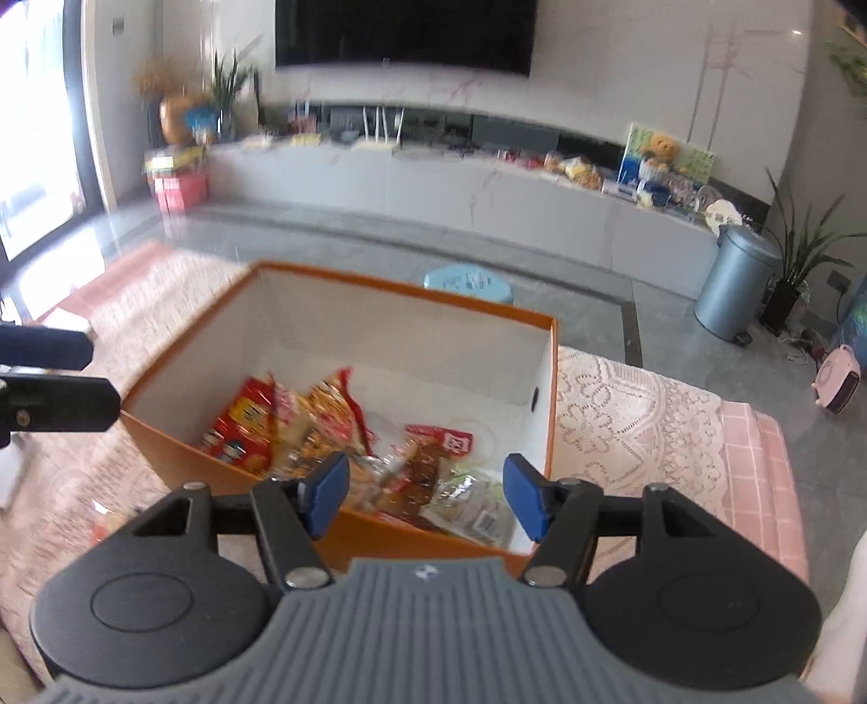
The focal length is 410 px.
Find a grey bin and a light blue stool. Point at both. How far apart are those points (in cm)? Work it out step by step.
Grey bin: at (748, 258), depth ≈ 99.2 cm
Light blue stool: at (467, 279), depth ≈ 106.2 cm
Difference across the image ≈ 94.9 cm
Depth difference = 106.2 - 99.2 = 7.0 cm
Straight-line distance = √(difference across the image² + depth difference²) = √(94.9² + 7.0²) = 95.2 cm
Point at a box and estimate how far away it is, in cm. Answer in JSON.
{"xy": [432, 358], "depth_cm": 36.8}
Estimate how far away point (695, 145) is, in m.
1.164
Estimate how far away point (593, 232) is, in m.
1.372
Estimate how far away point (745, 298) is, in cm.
106.7
